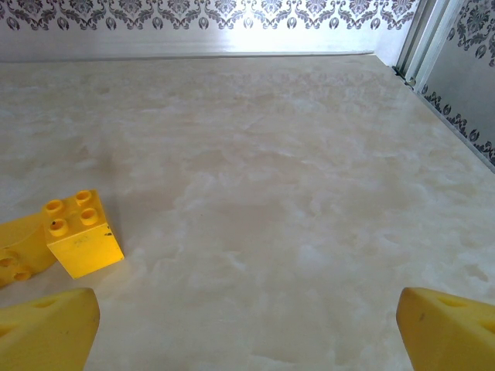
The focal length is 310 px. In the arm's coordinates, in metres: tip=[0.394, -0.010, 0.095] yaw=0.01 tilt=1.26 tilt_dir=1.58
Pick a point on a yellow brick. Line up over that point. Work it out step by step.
Yellow brick: at (83, 244)
Spot straight below the gripper: below the picture
Gap right in the picture ≈ -0.093 m
Gap up in the picture ≈ 0.060 m
Picture right, in the arm's axes = (cos(yaw), sin(yaw)) = (cos(0.01), sin(0.01)) = (1.000, 0.010)
Picture up, in the arm's axes = (-sin(yaw), cos(yaw)) = (-0.010, 1.000)
Move = gap right × picture right + gap up × picture up = -0.093 × (1.000, 0.010) + 0.060 × (-0.010, 1.000) = (-0.094, 0.059) m
New position = tip + move = (0.394, -0.010) + (-0.094, 0.059) = (0.300, 0.049) m
Length of the move = √((-0.094)² + 0.059²) = 0.111 m
Already lined up (within 0.02 m)? 0.111 ≥ 0.02, so no
